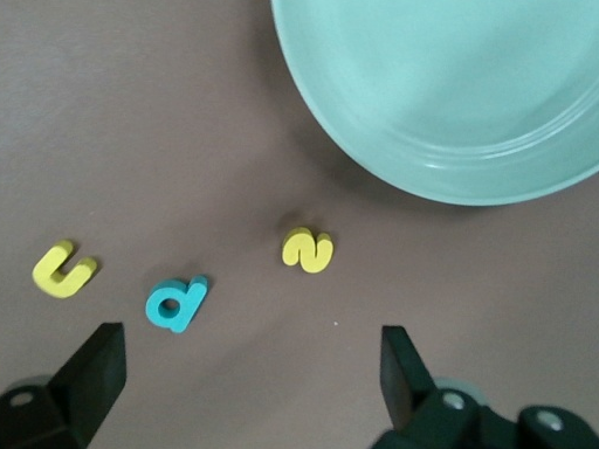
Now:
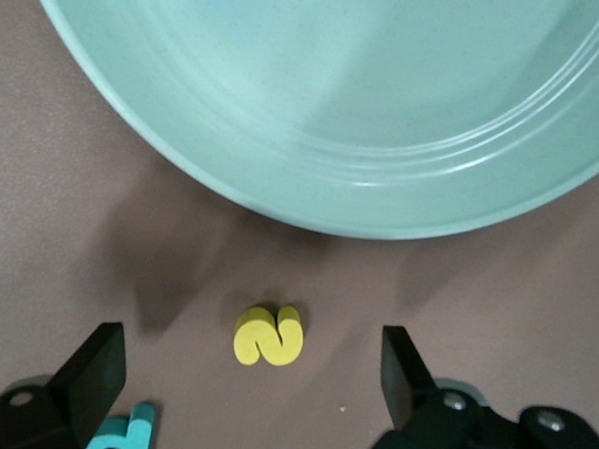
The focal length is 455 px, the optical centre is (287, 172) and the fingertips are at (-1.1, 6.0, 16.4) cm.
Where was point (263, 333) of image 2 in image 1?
[306, 244]
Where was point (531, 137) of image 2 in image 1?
[518, 162]
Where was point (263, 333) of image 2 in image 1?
[306, 245]
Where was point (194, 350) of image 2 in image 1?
[253, 245]
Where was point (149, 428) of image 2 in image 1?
[204, 292]
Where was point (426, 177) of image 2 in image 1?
[446, 168]
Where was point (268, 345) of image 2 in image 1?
[306, 255]
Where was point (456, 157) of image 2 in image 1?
[468, 161]
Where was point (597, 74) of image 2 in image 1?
[568, 134]
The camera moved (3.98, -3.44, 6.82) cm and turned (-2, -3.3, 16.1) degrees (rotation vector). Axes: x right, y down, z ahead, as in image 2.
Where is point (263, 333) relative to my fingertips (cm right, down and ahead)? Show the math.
Same point in image 1: (306, 244)
Lens distortion: small
Corrected for the turn = (306, 244) rotated by (2, 3.3, -16.1) degrees = (349, 217)
Disparity in y = 217 − 333 = -116 px
Pixels from centre = 217 − 172 = 45 px
Depth = (focal length × move down − pixels from centre × move ahead) ÷ disparity = (455 × (-3.44) − 45 × 6.82) ÷ (-116) = (-1565.2 − 306.9) ÷ (-116) = -1872.1 ÷ (-116) = 16.1 cm
Right of the camera = (x − centre x) × depth ÷ focal length = (263 − 287) × 16.1 ÷ 455 = -0.8 cm
Down from the camera = (y − centre y) × depth ÷ focal length = (333 − 172) × 16.1 ÷ 455 = 5.7 cm
From the fingertips = (right, down, depth) − fingertips = (-0.8, 5.7, 16.1) − (-1.1, 6.0, 16.4) = (0.3, -0.3, -0.3) cm
Would closing now pinch that exact spot? yes
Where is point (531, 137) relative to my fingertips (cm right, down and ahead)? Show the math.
Same point in image 1: (518, 162)
Lens distortion: small
Corrected for the turn = (518, 162) rotated by (2, 3.3, -16.1) degrees = (538, 76)
Disparity in y = 76 − 137 = -61 px
Pixels from centre = 76 − 172 = -96 px
Depth = (focal length × move down − pixels from centre × move ahead) ÷ disparity = (455 × (-3.44) − (-96) × 6.82) ÷ (-61) = (-1565.2 − (-654.72)) ÷ (-61) = -910.48 ÷ (-61) = 14.9 cm
Right of the camera ≈ 8.1 cm
Down from the camera ≈ -1.2 cm
From the fingertips = (right, down, depth) − fingertips = (8.1, -1.2, 14.9) − (-1.1, 6.0, 16.4) = (9.2, -7.2, -1.5) cm
Would closing now pinch that exact spot? no
